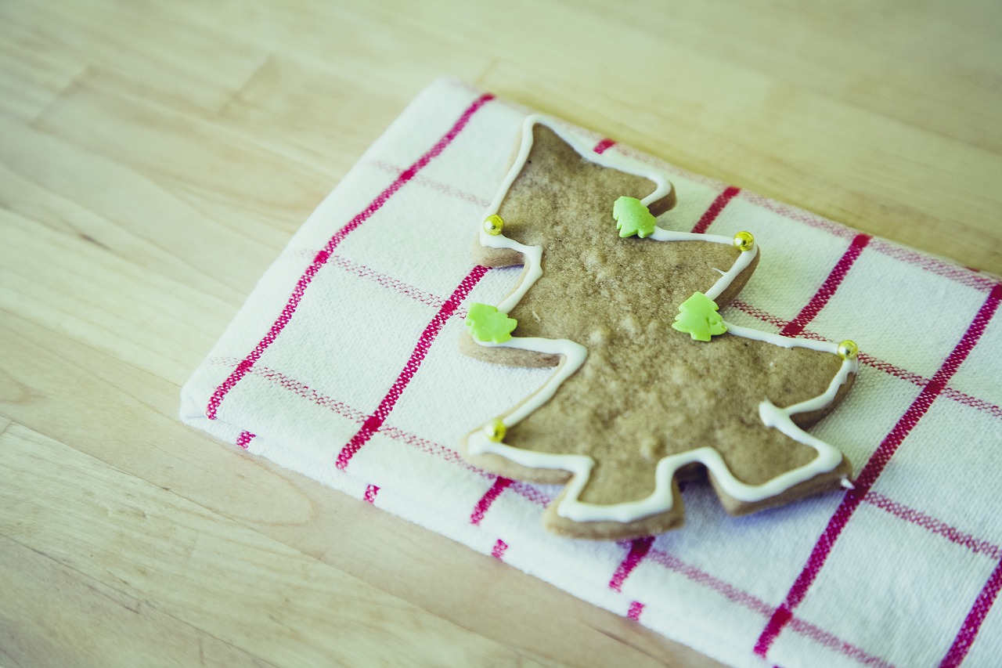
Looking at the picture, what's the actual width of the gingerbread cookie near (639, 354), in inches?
3.5 inches

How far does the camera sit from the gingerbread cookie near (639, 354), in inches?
10.8 inches

